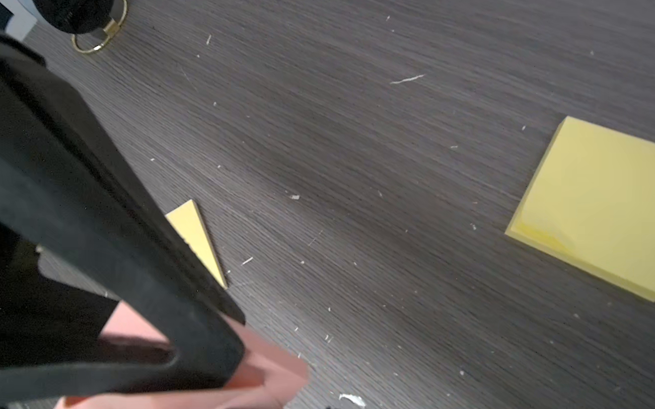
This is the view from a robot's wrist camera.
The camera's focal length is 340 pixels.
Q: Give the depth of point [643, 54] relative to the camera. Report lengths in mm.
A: 245 mm
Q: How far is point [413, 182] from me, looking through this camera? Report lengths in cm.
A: 24 cm
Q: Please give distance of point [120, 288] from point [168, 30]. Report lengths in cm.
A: 35 cm
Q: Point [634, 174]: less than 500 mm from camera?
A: Yes
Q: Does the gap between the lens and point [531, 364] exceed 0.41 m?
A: No
